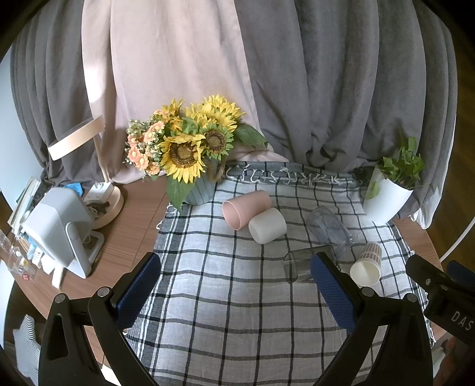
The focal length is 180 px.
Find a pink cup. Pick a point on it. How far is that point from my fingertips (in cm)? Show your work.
Where the fingertips would meet: pixel (234, 249), depth ≈ 13.1 cm
Pink cup: pixel (240, 209), depth ≈ 39.2 cm
Ahead = object depth - fingertip depth = 39.2 - 13.1 = 26.1 cm
Right of the fingertips ≈ 1.1 cm
Down from the fingertips ≈ -1.7 cm
Straight-line distance = sqrt(ahead^2 + right^2 + down^2) = sqrt(26.1^2 + 1.1^2 + (-1.7)^2) = 26.2 cm
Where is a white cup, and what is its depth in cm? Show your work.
Position in the image: (267, 225)
Edge pixels: (260, 213), (274, 239)
Size in pixels = sqrt((274 - 260)^2 + (239 - 213)^2) = 30 px
True size ≈ 6.3 cm
Depth = focal length * true size / size in pixels = 180 * 6.3 / 30 = 37.8 cm
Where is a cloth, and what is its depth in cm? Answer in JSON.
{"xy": [221, 315], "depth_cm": 28.6}
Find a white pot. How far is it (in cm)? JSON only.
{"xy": [386, 197], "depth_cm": 36.3}
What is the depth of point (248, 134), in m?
0.445
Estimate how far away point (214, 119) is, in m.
0.333
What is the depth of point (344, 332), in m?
0.236
